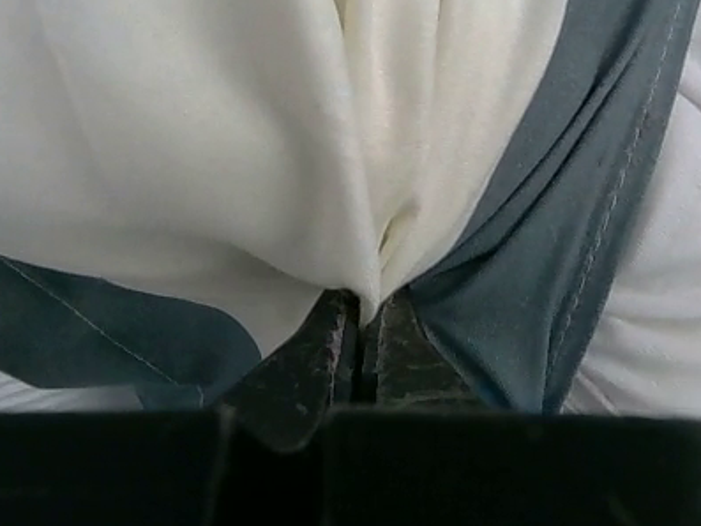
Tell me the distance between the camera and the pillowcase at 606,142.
13.7 cm.
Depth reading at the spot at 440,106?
11.9 cm.
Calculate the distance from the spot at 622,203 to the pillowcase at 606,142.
1.5 cm.
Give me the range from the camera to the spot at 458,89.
12.0 cm.
